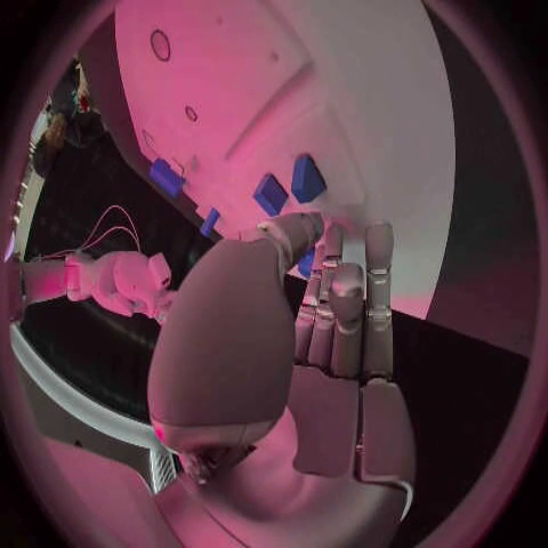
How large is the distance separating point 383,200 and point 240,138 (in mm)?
96

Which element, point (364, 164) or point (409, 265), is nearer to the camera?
point (364, 164)

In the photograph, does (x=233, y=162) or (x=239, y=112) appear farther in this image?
(x=233, y=162)

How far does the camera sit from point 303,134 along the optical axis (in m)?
0.067

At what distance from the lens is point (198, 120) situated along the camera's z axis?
0.286ft

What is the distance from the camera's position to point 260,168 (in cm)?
10.5

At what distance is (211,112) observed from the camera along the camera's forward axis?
7.7 cm

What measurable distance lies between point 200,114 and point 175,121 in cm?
4.3

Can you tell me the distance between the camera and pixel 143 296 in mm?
230

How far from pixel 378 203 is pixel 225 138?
0.110m

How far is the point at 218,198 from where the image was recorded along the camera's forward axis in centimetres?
19.5

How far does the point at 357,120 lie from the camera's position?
0.164 ft

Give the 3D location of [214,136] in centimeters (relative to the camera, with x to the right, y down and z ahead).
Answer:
(-4.8, -8.5, 9.7)

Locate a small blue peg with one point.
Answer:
[306, 263]

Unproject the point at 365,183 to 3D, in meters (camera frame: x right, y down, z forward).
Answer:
(0.051, -0.041, 0.072)

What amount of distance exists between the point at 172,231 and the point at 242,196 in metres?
0.582

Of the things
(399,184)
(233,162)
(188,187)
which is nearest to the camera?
(399,184)

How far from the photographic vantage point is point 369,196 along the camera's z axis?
0.254ft
